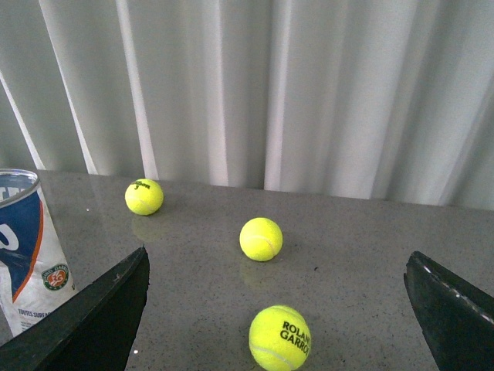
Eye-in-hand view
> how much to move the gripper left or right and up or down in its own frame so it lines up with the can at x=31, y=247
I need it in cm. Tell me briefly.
You'd move 17.8 cm left and 9.0 cm down.
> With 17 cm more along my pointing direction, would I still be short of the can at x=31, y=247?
no
